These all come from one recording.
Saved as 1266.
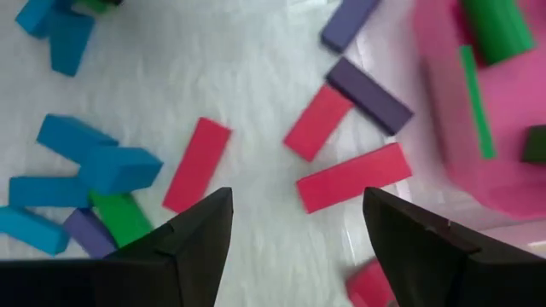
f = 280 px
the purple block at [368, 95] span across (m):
0.025
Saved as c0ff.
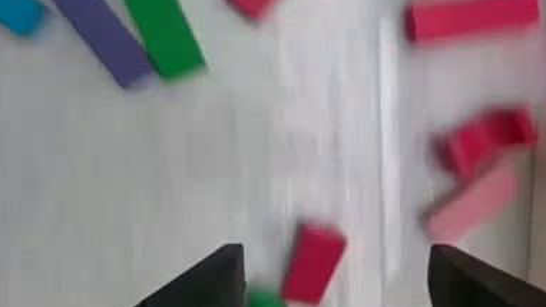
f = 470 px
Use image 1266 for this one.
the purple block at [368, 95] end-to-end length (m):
0.073
